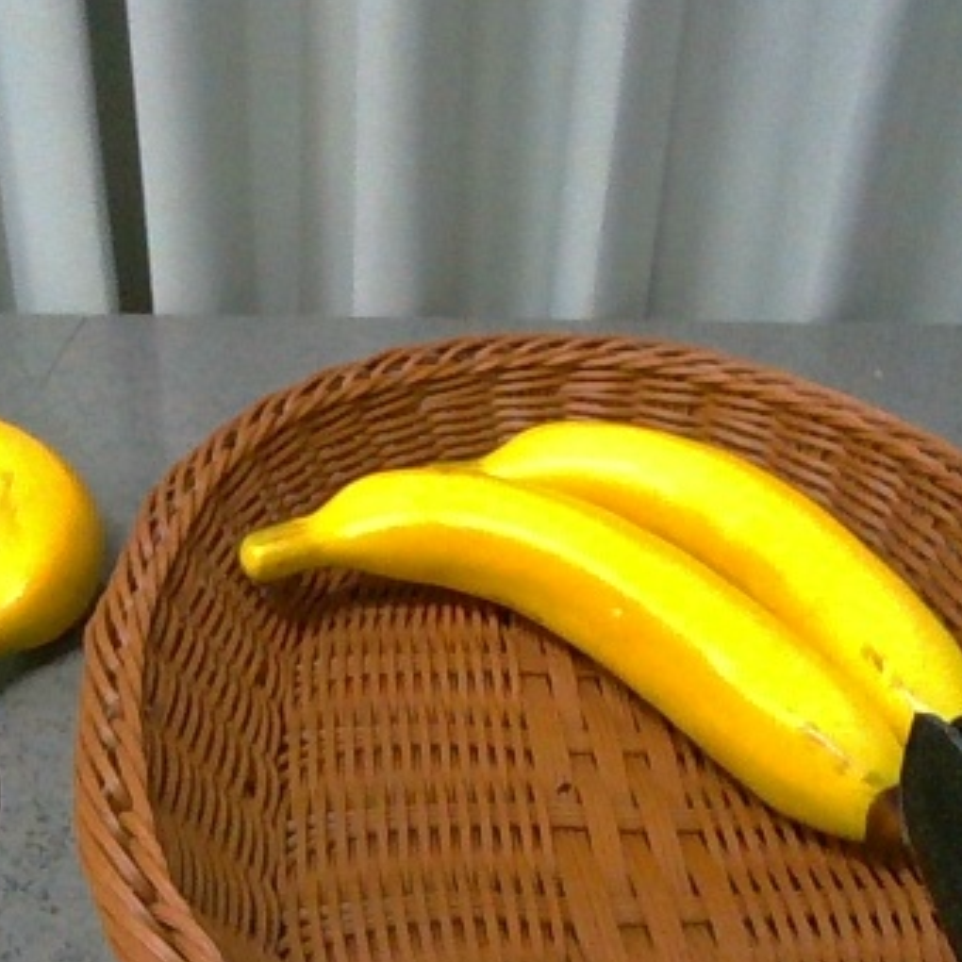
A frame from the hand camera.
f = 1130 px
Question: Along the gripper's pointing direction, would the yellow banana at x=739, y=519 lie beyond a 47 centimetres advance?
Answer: no

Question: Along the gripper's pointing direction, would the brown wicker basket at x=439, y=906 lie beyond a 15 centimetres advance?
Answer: no

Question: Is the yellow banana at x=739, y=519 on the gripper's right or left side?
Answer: The yellow banana at x=739, y=519? right.

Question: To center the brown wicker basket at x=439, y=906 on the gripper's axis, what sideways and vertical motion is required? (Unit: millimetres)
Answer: The gripper should go 20 millimetres right and 152 millimetres down.

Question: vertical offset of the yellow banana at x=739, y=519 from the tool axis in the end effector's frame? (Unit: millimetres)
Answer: The up/down move of the end effector in its own frame that lines it up with the yellow banana at x=739, y=519 is 111 millimetres down.

